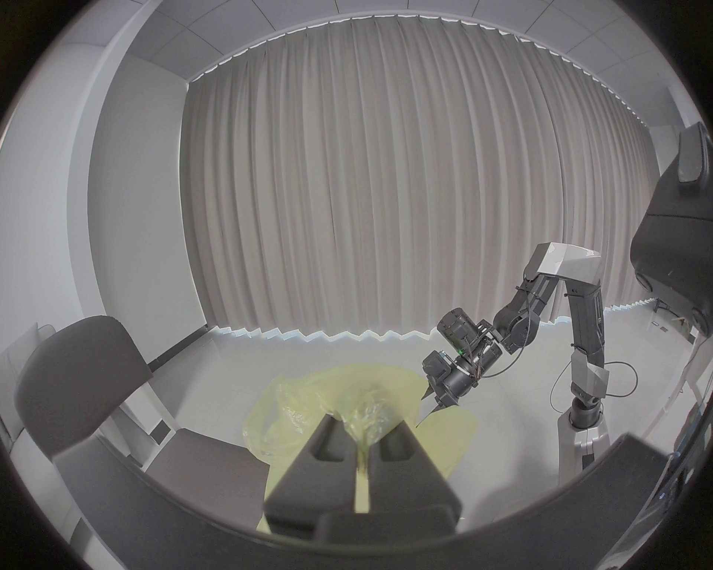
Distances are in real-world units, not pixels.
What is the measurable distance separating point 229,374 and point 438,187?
1.979 m

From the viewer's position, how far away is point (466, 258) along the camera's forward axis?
125.7cm

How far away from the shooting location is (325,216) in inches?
52.53

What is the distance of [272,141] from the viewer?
1.210 m

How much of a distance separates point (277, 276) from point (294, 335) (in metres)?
0.556

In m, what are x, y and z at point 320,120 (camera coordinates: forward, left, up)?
(1.106, 0.268, 1.199)

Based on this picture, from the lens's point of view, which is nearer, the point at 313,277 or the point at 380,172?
the point at 380,172

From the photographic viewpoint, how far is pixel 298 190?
4.323ft

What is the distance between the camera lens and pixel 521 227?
1137mm

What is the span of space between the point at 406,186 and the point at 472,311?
1056 millimetres

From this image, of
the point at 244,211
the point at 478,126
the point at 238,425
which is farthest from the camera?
the point at 244,211

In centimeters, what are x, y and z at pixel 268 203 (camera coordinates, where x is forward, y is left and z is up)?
(136.1, 70.3, 65.3)

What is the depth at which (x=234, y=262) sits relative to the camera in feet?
4.933

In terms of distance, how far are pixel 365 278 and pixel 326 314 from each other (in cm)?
44.0

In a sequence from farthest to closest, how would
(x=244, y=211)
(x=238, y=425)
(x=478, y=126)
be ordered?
(x=244, y=211), (x=478, y=126), (x=238, y=425)

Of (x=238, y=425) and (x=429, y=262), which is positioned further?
(x=429, y=262)

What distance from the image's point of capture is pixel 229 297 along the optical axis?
162.2 cm

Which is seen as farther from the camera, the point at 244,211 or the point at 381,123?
the point at 244,211

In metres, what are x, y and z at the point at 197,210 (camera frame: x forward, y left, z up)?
(1.416, 1.527, 0.715)

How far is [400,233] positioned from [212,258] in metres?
1.666

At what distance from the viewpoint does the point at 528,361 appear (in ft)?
3.163

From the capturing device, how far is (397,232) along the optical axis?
1283 mm

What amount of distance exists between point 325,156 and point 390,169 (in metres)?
0.473
